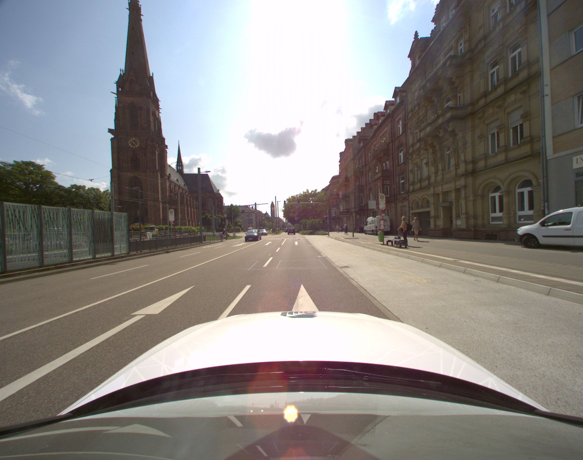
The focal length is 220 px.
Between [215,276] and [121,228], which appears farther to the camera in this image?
[121,228]

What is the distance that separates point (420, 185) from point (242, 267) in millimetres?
21529

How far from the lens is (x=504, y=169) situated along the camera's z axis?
1377 centimetres

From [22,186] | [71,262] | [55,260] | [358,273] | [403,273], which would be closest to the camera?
[403,273]

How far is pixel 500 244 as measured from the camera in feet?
39.4

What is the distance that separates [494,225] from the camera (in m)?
14.8

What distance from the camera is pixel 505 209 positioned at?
45.4ft

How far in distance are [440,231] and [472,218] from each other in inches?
137

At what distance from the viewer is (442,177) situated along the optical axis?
19005 mm

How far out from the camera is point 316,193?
79.4 metres

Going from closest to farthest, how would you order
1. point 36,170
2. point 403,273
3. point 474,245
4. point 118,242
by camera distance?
point 403,273 < point 474,245 < point 118,242 < point 36,170

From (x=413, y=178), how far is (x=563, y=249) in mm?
16540

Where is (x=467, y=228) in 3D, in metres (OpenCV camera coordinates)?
(12.84, 0.01, 16.27)

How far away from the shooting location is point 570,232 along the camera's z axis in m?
8.74

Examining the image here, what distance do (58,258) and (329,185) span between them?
2812 inches

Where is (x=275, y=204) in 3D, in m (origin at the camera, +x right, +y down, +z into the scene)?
(-5.18, -6.15, 57.13)

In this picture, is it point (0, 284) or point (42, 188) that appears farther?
point (42, 188)

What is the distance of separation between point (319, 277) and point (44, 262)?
39.0ft

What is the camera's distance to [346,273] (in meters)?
7.27

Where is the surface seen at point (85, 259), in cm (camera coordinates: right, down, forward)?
(-1093, 158, 1132)

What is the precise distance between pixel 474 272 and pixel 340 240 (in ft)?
54.8

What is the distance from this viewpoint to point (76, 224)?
1089 cm

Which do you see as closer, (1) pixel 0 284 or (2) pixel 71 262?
(1) pixel 0 284
